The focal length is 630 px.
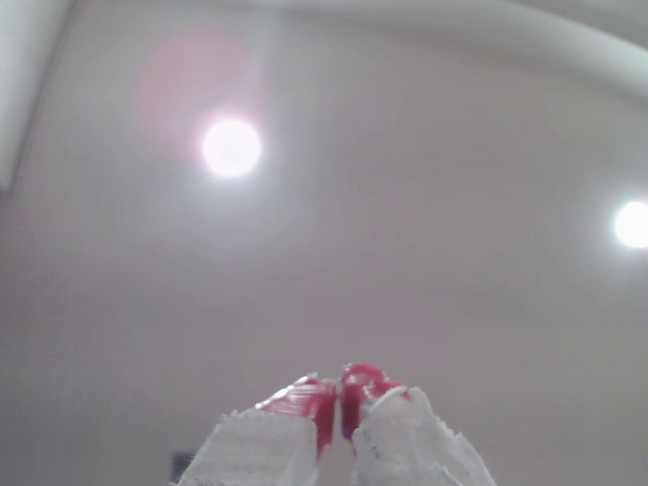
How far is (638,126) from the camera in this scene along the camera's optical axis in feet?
4.206

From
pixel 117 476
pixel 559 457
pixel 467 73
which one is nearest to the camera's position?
pixel 117 476

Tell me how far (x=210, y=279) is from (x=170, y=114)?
328 millimetres

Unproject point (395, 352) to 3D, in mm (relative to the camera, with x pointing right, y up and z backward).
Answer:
(131, -199, -1112)

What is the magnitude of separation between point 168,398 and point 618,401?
921 millimetres

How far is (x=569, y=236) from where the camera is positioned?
120.0 centimetres

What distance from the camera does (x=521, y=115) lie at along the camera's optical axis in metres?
1.237

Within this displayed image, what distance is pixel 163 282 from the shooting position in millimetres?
1085

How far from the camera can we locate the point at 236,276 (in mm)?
1103

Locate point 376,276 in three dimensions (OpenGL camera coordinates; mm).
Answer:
(95, -61, -1133)

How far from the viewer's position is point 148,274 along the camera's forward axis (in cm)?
108.5

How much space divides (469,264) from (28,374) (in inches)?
33.79

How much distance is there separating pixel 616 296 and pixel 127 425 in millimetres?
1018

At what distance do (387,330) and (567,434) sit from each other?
45.2 centimetres

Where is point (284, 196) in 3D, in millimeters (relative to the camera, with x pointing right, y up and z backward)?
(-71, 86, -1140)

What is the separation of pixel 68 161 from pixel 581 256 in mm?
1049

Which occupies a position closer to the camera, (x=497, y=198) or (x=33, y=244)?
(x=33, y=244)

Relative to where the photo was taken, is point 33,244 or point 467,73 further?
point 467,73

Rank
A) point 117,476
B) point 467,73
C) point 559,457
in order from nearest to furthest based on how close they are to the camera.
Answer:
point 117,476 → point 559,457 → point 467,73

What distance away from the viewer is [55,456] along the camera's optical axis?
100.0 centimetres

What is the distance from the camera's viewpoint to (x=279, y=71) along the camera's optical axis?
3.888 ft

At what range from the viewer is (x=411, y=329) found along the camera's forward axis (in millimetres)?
1123

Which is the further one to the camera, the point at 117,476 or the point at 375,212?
the point at 375,212
